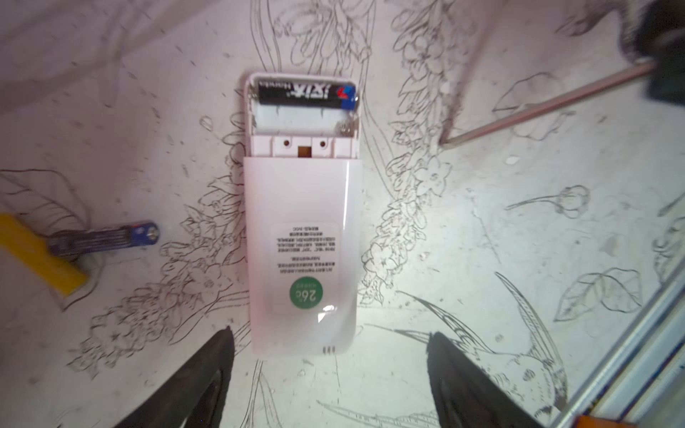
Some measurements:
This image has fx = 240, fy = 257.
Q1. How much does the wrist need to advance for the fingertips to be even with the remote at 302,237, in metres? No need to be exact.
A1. Still 0.03 m.

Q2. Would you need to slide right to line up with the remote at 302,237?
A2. Nope

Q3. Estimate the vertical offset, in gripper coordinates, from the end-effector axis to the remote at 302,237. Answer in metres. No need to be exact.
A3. Go 0.03 m up.

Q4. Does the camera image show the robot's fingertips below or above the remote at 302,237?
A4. In the camera image, the robot's fingertips are below the remote at 302,237.

